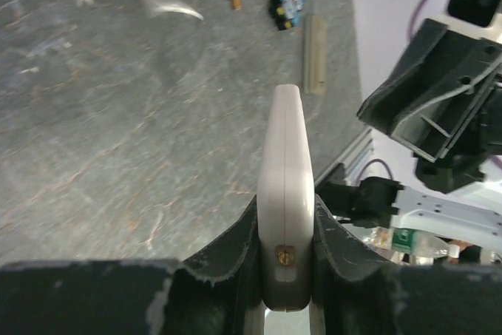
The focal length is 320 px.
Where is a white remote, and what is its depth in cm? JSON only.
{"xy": [286, 143], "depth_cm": 11.1}
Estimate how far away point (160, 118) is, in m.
0.321
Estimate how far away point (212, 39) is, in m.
0.371
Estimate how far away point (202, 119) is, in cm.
36.8
